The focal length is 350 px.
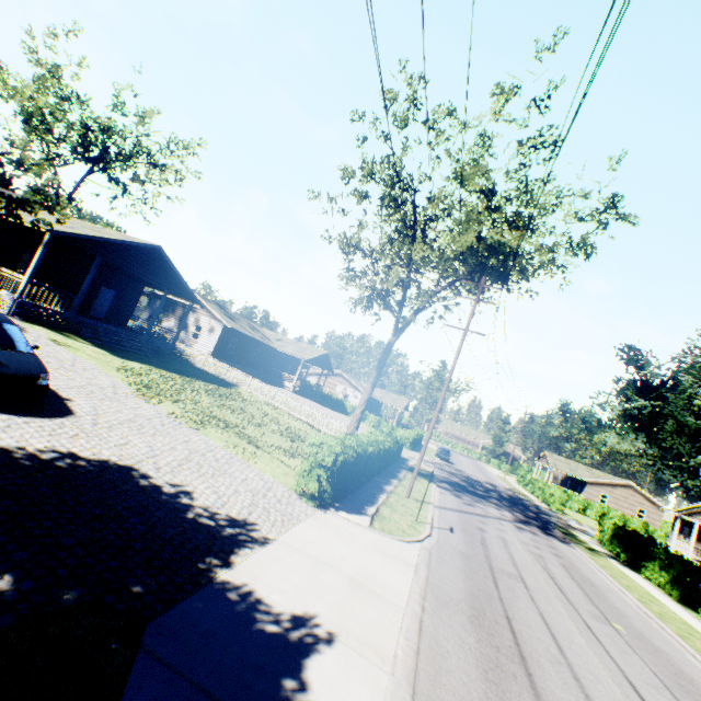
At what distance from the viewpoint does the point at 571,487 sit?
59844 millimetres

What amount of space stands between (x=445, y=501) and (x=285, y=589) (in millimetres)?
16212

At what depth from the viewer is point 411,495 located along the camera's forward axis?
18.0 meters

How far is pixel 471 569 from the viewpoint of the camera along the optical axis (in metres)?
11.3

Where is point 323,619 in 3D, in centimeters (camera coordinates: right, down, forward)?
(-46, 465, 606)

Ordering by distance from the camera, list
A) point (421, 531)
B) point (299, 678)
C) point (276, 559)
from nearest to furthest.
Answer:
1. point (299, 678)
2. point (276, 559)
3. point (421, 531)

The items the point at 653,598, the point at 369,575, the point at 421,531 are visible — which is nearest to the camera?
the point at 369,575

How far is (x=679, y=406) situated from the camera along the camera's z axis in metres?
15.5

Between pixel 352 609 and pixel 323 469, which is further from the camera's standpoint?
pixel 323 469

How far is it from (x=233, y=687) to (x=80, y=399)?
9954mm

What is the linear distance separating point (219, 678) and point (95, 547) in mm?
2900

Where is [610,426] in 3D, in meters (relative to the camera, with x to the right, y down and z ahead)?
(14.48, 4.24, 19.52)

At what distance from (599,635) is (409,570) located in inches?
237

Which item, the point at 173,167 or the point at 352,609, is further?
the point at 173,167

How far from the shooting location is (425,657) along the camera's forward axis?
6.19 metres

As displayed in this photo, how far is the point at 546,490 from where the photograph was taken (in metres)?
41.7

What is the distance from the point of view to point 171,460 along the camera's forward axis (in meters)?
9.76

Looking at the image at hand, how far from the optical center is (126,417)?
36.6ft

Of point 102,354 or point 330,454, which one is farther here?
point 102,354

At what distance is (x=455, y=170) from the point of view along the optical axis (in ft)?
60.6

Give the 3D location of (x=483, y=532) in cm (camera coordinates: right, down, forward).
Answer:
(630, 863, 1659)

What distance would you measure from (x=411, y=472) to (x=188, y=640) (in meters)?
22.2

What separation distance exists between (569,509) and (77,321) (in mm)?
55500
